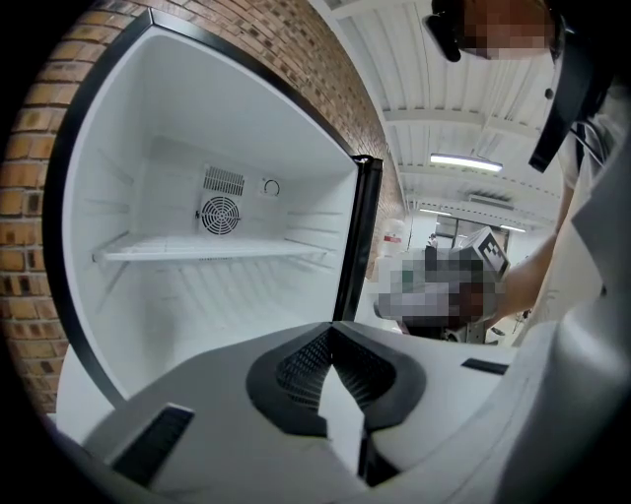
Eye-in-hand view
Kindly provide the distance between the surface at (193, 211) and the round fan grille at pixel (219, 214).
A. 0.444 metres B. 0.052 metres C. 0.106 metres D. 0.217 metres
B. 0.052 metres
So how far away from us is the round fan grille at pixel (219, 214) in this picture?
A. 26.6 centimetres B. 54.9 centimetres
A. 26.6 centimetres
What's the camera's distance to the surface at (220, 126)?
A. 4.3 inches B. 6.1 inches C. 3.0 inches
B. 6.1 inches
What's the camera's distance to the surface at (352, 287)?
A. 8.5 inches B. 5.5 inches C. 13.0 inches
C. 13.0 inches
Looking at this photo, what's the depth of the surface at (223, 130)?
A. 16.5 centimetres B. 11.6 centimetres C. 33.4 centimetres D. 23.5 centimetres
A. 16.5 centimetres
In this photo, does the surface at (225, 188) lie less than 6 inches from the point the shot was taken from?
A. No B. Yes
A. No
